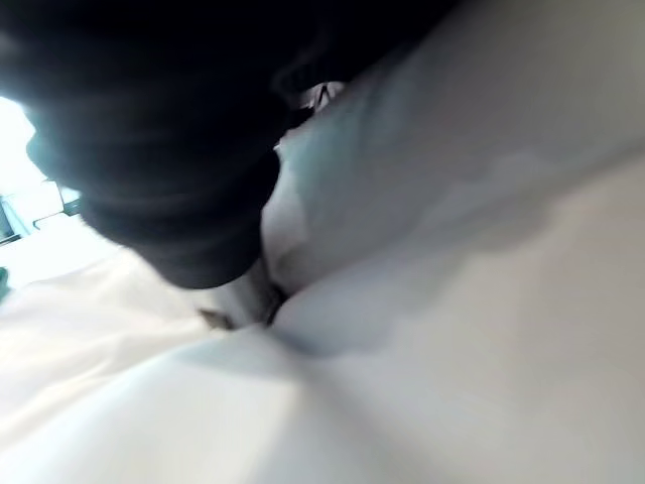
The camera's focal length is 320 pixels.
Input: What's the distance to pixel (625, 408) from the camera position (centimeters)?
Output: 8.5 cm
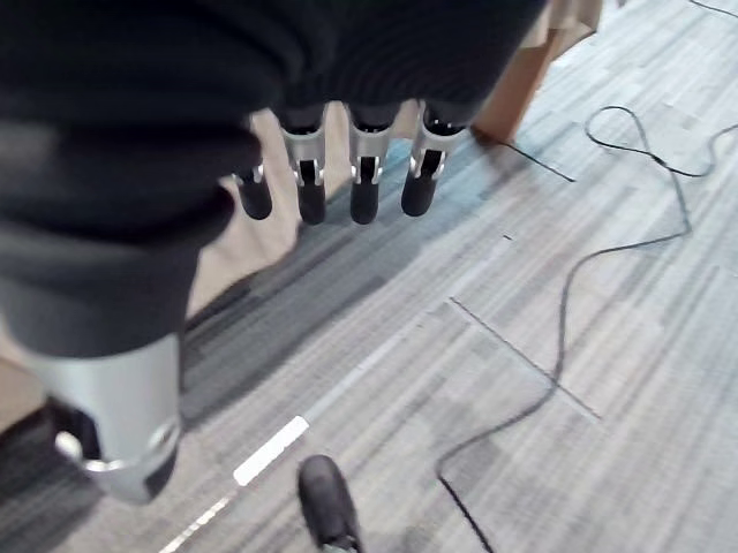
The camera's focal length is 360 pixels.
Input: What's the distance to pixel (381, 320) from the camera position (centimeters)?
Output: 69.4 cm
